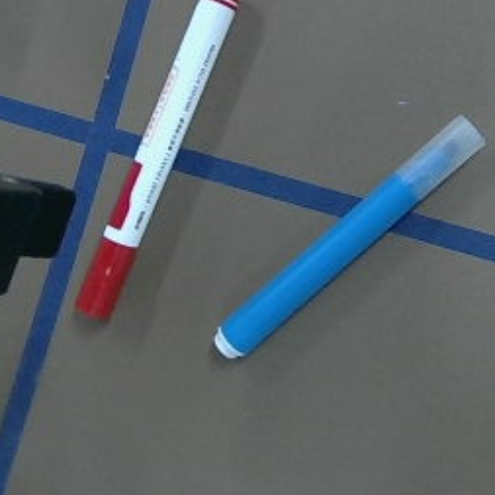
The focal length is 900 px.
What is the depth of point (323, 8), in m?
0.373
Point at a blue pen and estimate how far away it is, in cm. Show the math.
Position in the image: (456, 143)
Endpoints: (220, 351), (474, 128)
Apparent span = sqrt((474 - 220)^2 + (351 - 128)^2) = 338 px
Actual span: about 13.2 cm
Distance = focal length * actual span / apparent span = 900 * 13.2 / 338 = 35.1 cm
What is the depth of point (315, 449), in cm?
35.7
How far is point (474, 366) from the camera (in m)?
0.353
